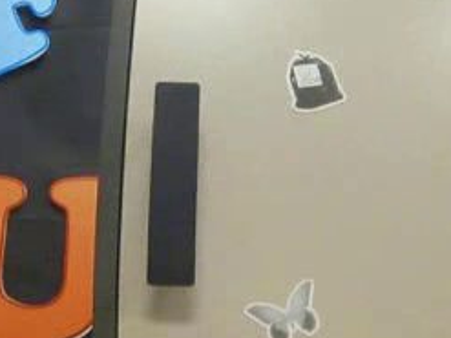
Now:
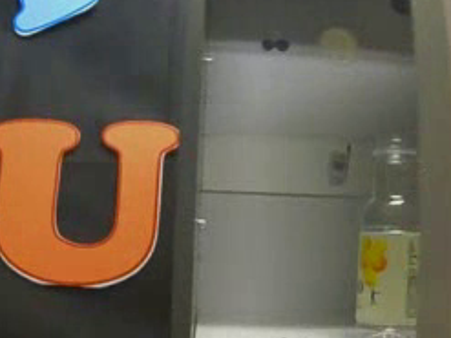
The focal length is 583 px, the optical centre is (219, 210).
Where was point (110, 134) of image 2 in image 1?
[57, 190]
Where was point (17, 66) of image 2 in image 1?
out of view
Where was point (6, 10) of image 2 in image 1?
out of view
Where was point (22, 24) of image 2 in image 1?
out of view
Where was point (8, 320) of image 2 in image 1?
out of view
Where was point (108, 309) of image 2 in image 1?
out of view
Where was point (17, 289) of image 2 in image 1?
out of view
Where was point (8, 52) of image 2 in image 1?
out of view
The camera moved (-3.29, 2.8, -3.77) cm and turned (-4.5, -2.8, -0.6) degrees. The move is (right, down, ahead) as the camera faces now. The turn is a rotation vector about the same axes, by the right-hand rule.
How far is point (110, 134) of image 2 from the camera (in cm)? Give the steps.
In image 1: (57, 190)
Lens distortion: too large to triangulate
Depth ≈ 89.1 cm
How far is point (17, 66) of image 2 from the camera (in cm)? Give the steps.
In image 1: out of view, so can't triangulate
Depth ≈ 92.1 cm
